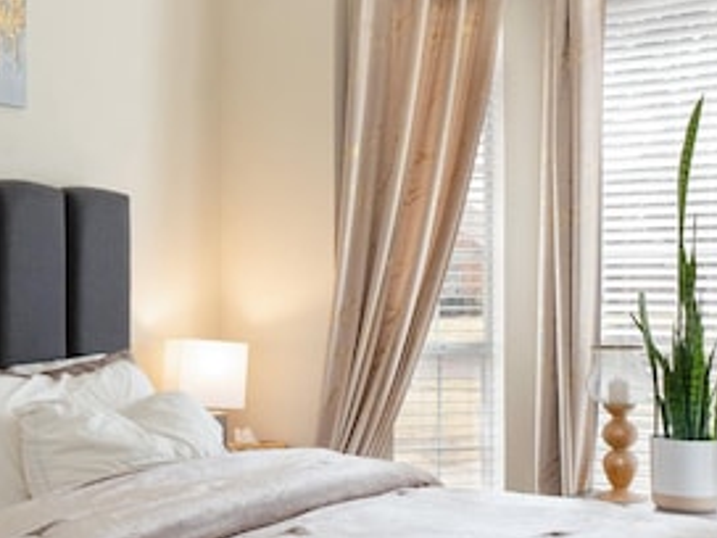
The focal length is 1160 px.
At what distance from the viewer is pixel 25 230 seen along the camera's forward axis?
11.1ft

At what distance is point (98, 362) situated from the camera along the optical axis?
3.37 m

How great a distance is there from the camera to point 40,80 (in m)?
3.66

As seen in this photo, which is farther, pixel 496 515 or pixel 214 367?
pixel 214 367

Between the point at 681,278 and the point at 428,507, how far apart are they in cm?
146

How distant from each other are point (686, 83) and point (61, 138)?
7.01ft

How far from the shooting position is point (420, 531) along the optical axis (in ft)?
7.73

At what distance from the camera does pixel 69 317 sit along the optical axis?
3595mm

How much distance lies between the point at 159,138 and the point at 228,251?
0.56 m

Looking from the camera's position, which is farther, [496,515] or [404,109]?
[404,109]

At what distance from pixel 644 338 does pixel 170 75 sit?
192cm

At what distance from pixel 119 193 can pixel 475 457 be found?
1.64 meters

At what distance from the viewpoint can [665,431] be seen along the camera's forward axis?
376 centimetres

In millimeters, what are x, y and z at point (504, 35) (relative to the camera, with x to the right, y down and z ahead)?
(534, -857, 4349)

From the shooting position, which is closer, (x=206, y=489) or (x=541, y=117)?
(x=206, y=489)

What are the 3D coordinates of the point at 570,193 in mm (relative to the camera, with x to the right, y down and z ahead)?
(738, -261, 4128)

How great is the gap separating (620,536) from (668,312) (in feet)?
6.27

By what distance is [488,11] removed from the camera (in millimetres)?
4241

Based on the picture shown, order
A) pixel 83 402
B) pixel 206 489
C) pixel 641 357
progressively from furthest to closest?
pixel 641 357 > pixel 83 402 > pixel 206 489

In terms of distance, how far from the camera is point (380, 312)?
4190 mm

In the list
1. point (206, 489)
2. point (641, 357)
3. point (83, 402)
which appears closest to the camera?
point (206, 489)

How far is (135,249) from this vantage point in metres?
4.07

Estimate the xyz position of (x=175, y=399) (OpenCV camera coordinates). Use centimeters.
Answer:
(-49, 35, 306)
